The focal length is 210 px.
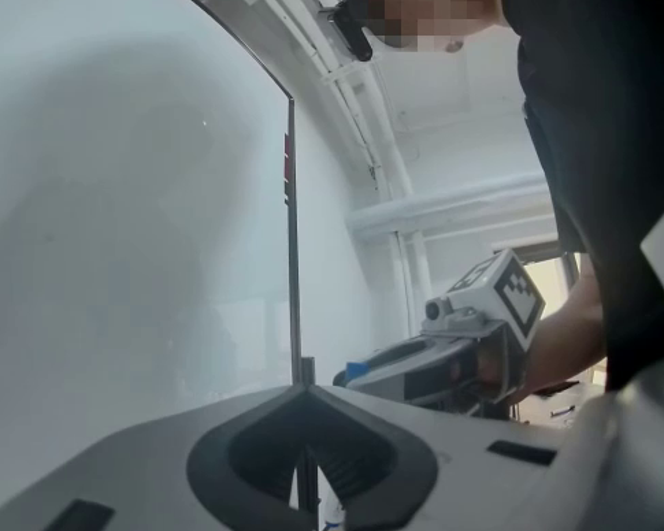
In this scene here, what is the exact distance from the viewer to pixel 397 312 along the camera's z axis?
1646 millimetres

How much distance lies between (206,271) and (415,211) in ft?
5.203

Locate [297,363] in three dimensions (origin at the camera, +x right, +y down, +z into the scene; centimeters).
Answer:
(-4.5, 13.5, 26.2)

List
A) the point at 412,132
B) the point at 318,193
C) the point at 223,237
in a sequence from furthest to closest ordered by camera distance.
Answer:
the point at 412,132 → the point at 318,193 → the point at 223,237

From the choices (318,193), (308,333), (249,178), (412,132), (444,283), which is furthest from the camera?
(412,132)

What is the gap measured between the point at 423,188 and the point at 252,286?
1.988m

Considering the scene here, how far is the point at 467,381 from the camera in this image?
13.0cm

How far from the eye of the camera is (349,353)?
125.1 centimetres

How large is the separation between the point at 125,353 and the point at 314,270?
940 millimetres

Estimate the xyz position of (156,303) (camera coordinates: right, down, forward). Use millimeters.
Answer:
(-128, 26, 118)

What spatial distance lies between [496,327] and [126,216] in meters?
0.284

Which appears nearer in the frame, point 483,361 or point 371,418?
point 371,418

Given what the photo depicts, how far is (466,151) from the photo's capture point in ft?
5.819

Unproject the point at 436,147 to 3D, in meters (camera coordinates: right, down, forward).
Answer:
(1.069, -1.203, 1.893)

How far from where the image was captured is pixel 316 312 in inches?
37.92

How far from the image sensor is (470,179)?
1686 millimetres

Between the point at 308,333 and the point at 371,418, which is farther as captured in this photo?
the point at 308,333

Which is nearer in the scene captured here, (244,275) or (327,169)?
(244,275)

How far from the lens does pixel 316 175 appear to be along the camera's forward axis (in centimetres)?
130.1

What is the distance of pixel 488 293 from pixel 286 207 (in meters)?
0.283

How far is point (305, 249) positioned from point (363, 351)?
94.2 centimetres

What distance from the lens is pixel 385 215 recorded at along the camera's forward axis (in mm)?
1649

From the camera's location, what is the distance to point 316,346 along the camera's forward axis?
910 millimetres
